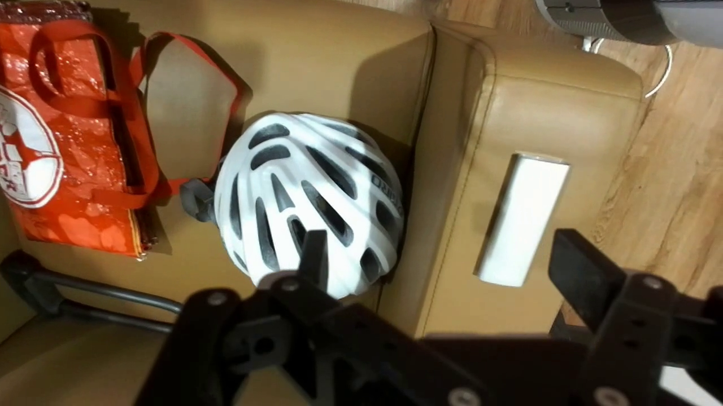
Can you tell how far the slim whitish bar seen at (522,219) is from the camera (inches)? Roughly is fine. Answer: 11 inches.
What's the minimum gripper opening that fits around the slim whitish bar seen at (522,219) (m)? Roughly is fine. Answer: 0.04 metres.
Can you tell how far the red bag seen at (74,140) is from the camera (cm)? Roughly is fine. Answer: 48 centimetres.
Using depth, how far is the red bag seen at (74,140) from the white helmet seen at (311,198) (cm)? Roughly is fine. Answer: 30 centimetres.
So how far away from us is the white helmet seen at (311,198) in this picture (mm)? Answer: 406 millimetres.
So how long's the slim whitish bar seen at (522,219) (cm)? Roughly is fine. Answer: 10 centimetres.
